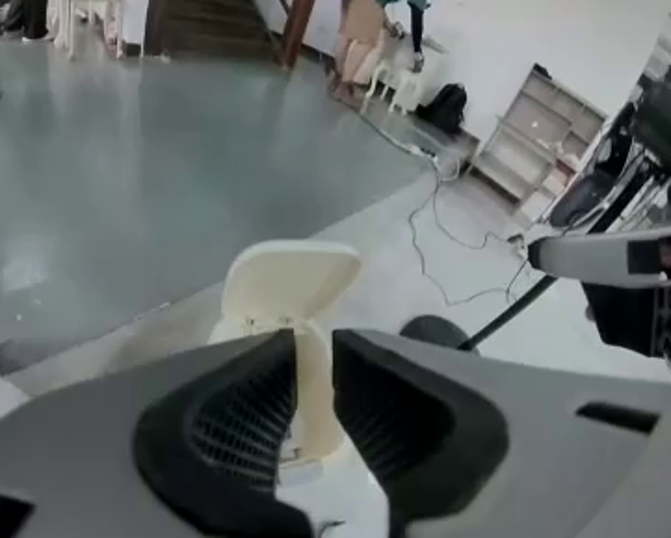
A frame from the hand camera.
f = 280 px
**Question:** So how far away from us is point (179,200) in this picture?
**Answer:** I'd estimate 0.74 m.

**Question:** How much distance lies between point (123,317) and point (179,200), point to point?
**Answer:** approx 0.40 m

**Question:** is point (460,203) nearer to camera compared to point (58,136)
Write 1 for yes and 0 for no.
**Answer:** 0

**Question:** Is point (123,317) or point (491,94) the nearer one?
**Answer:** Point (123,317) is closer.

